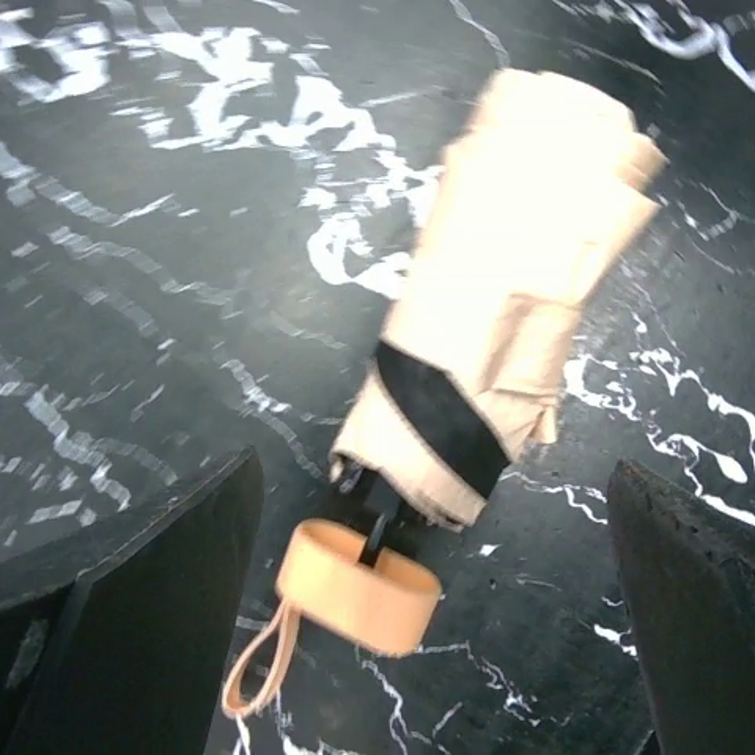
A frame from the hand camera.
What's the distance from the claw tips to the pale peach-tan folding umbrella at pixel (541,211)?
3.4 inches
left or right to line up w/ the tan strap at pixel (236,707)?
left
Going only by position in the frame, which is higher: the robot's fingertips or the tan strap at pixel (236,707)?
the robot's fingertips
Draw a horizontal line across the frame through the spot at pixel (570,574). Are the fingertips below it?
no
